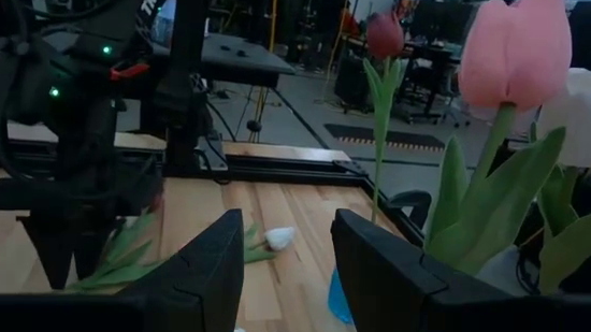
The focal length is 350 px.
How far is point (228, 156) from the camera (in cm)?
68.6
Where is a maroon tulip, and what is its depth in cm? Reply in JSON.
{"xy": [383, 34], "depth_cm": 34.7}
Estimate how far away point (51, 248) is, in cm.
31.2
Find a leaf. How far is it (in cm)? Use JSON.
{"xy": [572, 247], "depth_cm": 18.2}
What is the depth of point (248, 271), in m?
0.438
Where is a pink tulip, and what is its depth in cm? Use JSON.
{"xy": [517, 51], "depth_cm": 12.1}
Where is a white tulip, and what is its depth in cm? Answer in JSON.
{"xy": [278, 235], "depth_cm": 47.1}
